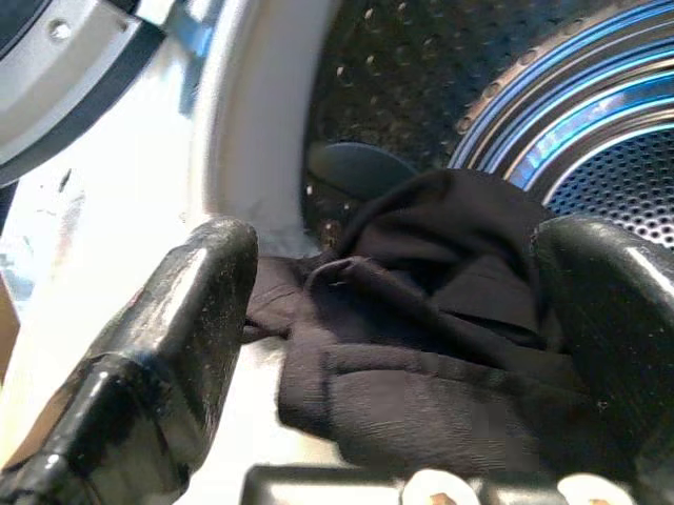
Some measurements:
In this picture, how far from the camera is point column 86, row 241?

0.212 metres

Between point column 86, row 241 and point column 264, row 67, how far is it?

0.132 metres

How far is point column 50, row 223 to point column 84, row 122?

0.056 metres

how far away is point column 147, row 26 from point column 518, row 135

0.531 metres

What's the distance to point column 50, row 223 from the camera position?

0.223 metres

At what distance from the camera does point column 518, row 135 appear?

0.604 metres

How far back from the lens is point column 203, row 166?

0.220 metres

